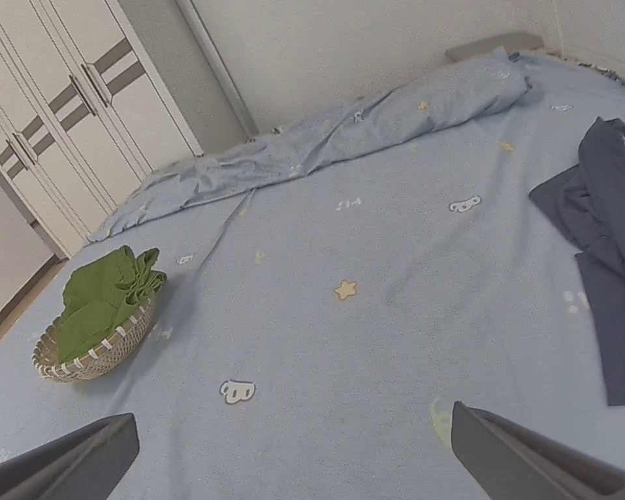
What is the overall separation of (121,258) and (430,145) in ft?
2.31

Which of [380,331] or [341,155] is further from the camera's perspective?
[341,155]

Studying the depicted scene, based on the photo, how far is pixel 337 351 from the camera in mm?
399

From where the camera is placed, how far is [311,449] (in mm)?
308

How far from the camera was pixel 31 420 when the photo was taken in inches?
18.97

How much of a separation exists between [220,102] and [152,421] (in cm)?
174.9

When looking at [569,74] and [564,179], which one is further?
[569,74]

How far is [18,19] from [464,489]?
2307 mm

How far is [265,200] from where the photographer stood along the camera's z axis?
85.2cm

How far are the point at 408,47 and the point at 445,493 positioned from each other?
1818 millimetres

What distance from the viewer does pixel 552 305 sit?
326mm

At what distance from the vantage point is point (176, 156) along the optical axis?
1570 mm

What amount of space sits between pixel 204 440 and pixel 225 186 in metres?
0.79

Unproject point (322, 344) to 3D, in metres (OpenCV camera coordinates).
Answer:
(0.014, 0.118, 0.416)

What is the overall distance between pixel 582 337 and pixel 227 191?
3.028ft

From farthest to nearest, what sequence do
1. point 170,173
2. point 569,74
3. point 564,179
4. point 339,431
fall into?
point 170,173, point 569,74, point 564,179, point 339,431

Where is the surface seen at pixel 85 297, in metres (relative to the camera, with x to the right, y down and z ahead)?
(-0.466, 0.098, 0.606)

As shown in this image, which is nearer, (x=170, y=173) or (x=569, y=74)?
(x=569, y=74)

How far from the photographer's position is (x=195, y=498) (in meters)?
0.30

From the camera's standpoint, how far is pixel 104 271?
610 mm

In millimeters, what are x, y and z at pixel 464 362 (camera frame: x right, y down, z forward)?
(157, 114, 323)

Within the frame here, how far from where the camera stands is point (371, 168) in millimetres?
763

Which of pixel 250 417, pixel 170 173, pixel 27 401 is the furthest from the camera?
pixel 170 173
